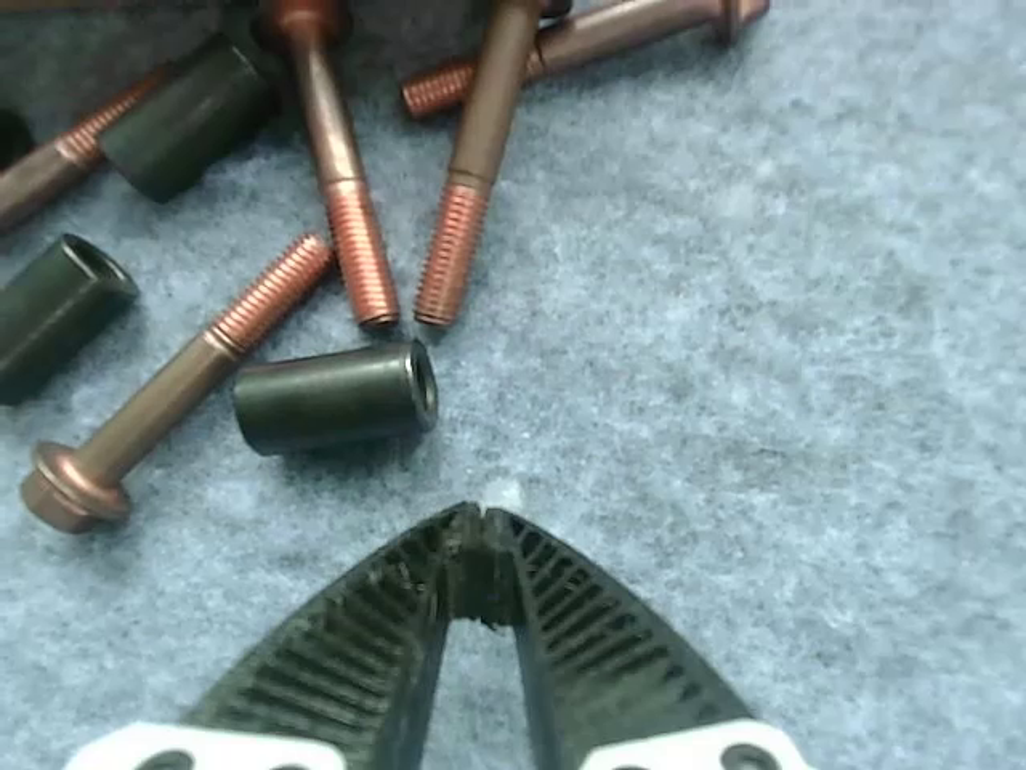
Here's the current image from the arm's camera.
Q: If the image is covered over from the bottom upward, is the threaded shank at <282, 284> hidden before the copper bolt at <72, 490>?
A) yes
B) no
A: B
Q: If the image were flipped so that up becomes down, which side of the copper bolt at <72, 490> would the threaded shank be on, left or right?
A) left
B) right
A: B
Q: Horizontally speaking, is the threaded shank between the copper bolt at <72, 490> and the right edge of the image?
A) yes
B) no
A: A
